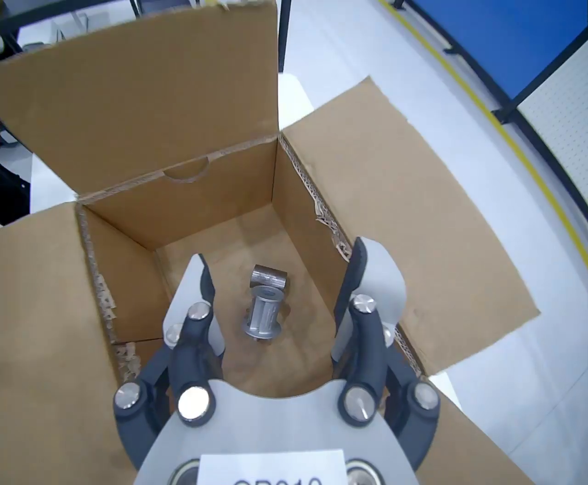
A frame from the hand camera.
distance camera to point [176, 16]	5.7in.
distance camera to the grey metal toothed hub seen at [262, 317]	10.8in.
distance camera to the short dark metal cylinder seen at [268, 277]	12.5in.
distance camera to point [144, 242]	12.7in.
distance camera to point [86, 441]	5.8in.
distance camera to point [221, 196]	12.4in.
